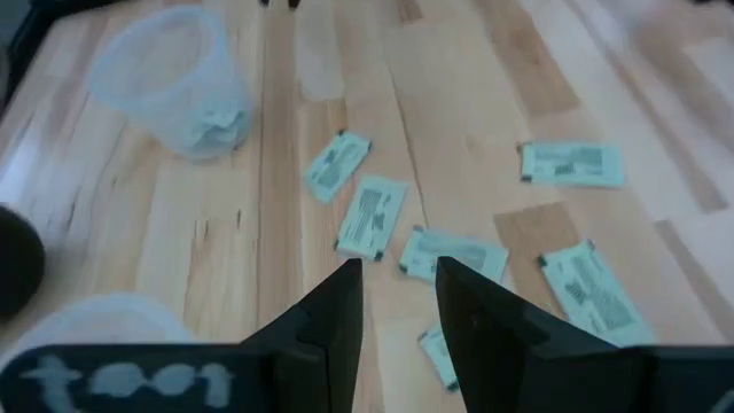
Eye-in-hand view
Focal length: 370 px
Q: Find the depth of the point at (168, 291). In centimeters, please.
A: 26.6
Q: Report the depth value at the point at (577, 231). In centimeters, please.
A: 23.0
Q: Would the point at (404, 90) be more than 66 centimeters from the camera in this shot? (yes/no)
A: no
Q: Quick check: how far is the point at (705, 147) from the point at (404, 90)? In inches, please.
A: 8.5
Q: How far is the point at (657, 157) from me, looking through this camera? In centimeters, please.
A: 24.4
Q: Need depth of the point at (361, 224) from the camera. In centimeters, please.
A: 26.1
